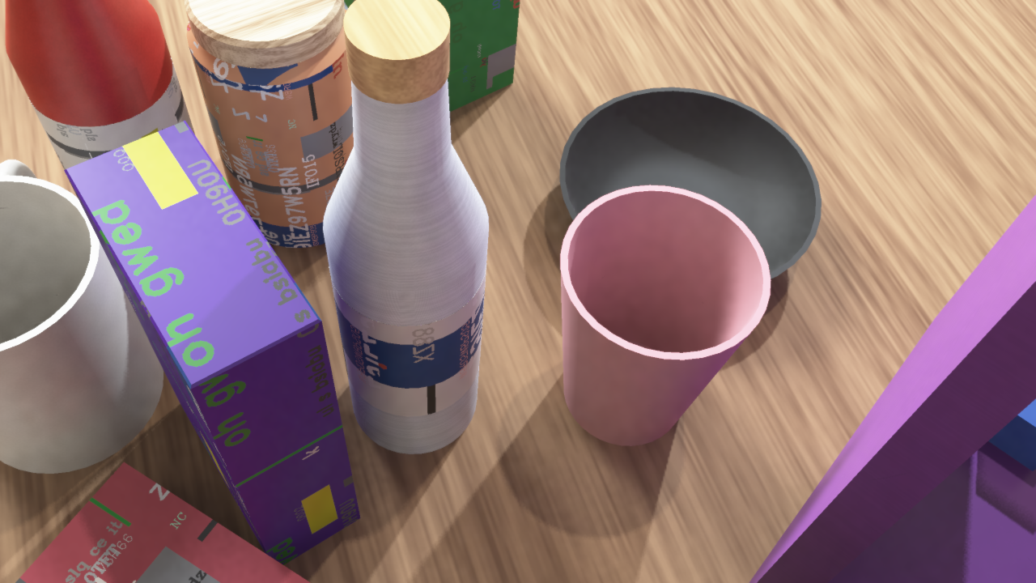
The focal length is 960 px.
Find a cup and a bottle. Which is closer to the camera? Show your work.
Cup: at (655, 300), depth ≈ 45.8 cm
Bottle: at (406, 235), depth ≈ 31.9 cm
Comparison: 31.9 < 45.8
Answer: bottle
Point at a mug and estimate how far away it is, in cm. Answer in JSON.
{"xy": [77, 354], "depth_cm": 37.5}
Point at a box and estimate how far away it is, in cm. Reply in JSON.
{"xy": [227, 334], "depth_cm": 28.3}
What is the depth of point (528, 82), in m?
0.59
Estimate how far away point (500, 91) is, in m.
0.58
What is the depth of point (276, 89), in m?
0.41
